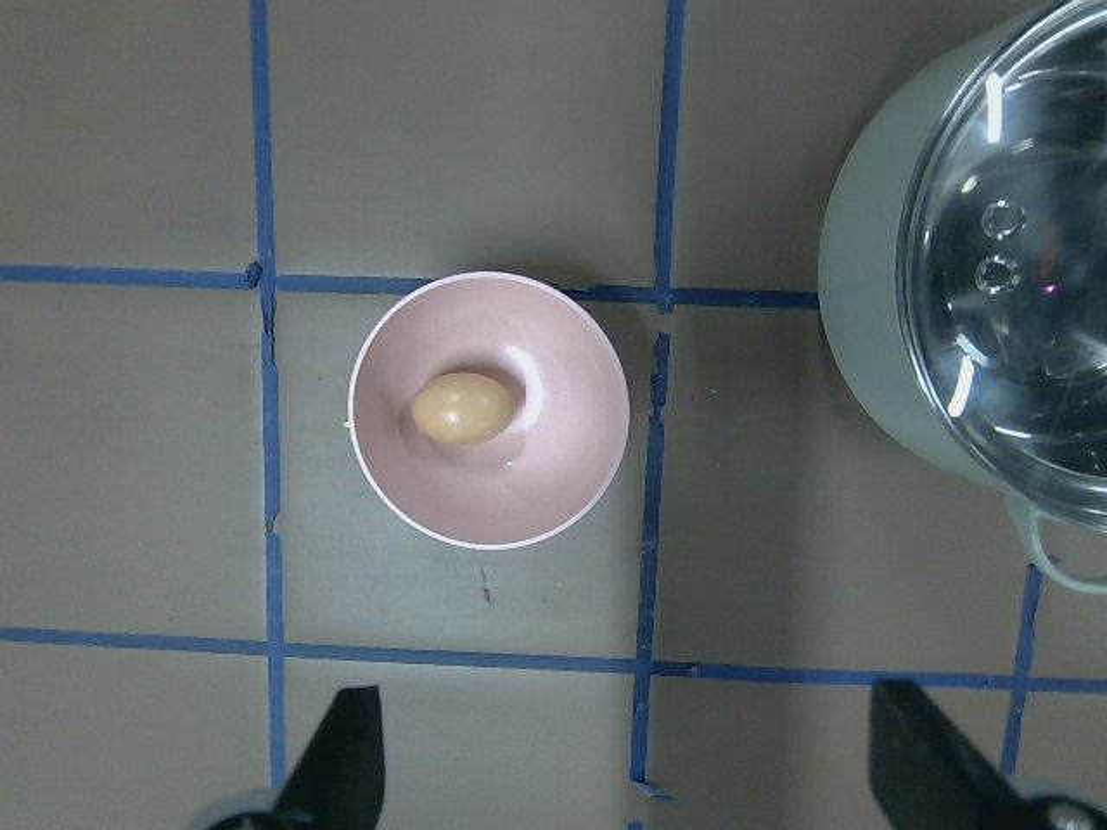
Which of the two, the pink bowl at pixel 509,491 or the egg, is longer in real life?
the pink bowl

what move in the camera's directions, left/right, up/down and forward/back, gets the egg at pixel 462,407 to where the pink bowl at pixel 509,491 is?
right by 2.5 cm, down by 5.0 cm and forward by 1.6 cm

